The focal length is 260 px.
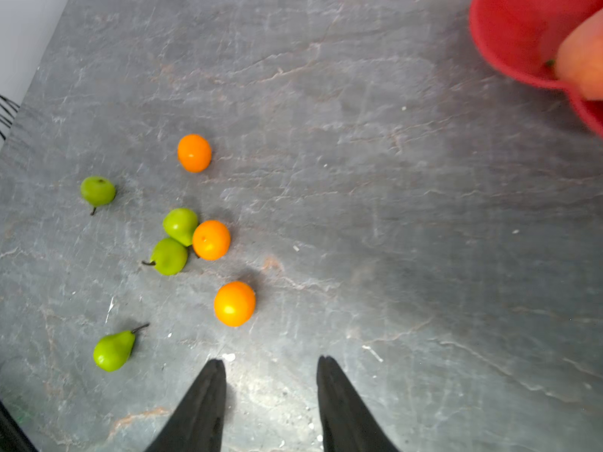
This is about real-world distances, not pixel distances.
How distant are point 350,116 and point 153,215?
21.7 cm

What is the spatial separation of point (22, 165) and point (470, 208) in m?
0.540

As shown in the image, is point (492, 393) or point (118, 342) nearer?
point (492, 393)

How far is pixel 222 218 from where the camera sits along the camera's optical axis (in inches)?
9.39

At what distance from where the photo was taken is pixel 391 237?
20.5 cm

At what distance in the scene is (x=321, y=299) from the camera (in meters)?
0.207

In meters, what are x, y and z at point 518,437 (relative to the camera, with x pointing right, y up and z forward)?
(0.128, -0.119, 0.172)

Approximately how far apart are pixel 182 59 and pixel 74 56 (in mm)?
205

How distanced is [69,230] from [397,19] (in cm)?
40.9

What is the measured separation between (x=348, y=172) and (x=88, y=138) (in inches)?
13.00

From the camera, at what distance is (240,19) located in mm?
275

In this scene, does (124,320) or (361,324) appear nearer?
(361,324)

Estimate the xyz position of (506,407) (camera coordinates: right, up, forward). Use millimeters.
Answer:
(124, -105, 175)

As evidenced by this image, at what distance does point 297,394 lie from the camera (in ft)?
0.651

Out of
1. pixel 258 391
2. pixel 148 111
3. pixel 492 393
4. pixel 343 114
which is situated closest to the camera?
pixel 492 393

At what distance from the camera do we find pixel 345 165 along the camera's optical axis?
0.222 m

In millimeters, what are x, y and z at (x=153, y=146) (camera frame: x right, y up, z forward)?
(-170, 85, 272)

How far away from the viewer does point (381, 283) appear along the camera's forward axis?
0.659 ft

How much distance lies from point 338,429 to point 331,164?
18.5 centimetres

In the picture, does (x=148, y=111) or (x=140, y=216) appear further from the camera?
(x=148, y=111)

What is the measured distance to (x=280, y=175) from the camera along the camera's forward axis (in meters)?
0.233

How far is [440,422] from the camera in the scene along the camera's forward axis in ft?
0.589

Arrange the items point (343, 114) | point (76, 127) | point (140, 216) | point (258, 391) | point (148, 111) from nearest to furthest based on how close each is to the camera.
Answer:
point (258, 391) → point (343, 114) → point (140, 216) → point (148, 111) → point (76, 127)
